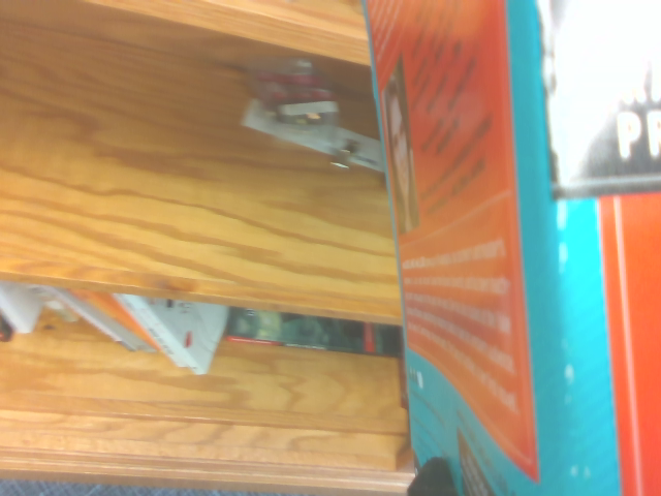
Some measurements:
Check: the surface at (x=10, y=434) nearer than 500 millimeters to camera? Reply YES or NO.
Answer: NO
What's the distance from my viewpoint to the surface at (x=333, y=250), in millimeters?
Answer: roughly 714 millimeters
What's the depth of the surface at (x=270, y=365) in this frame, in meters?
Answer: roughly 1.023 meters
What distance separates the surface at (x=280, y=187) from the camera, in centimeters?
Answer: roughly 73.8 centimeters
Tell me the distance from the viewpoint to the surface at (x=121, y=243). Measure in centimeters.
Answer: roughly 64.8 centimeters
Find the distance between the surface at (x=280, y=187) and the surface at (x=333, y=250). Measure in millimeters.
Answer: roughly 100 millimeters
